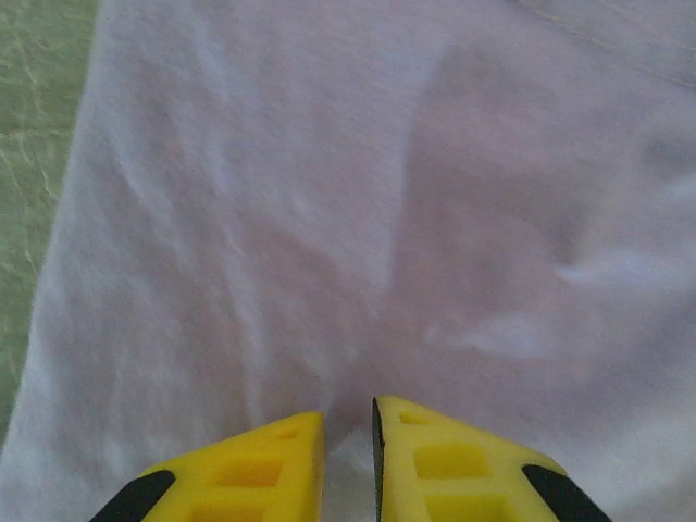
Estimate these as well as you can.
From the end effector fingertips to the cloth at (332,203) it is 0.049 m.
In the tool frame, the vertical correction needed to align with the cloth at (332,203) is 0.040 m up.
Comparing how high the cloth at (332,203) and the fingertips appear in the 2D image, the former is higher.
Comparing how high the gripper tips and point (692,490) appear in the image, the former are higher.
